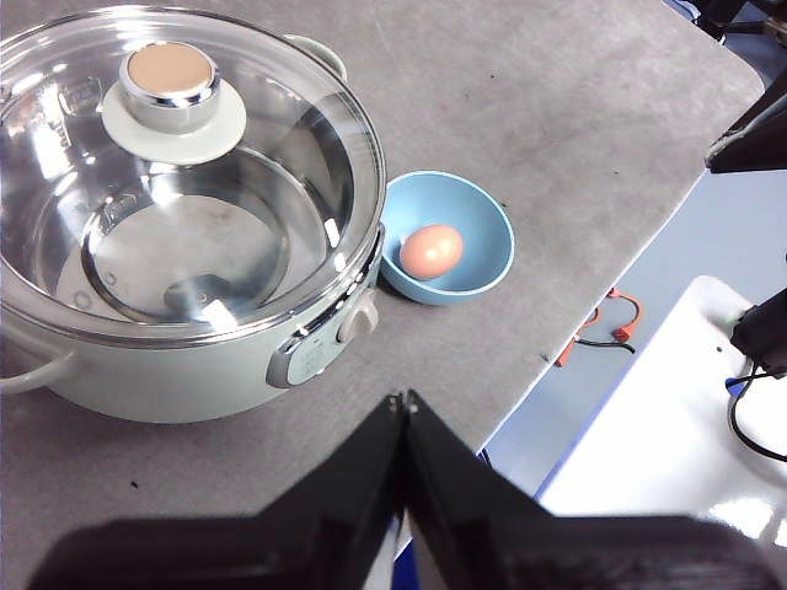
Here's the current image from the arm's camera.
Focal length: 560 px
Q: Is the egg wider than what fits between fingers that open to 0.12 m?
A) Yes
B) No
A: B
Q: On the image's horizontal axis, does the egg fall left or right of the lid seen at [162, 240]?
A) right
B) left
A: A
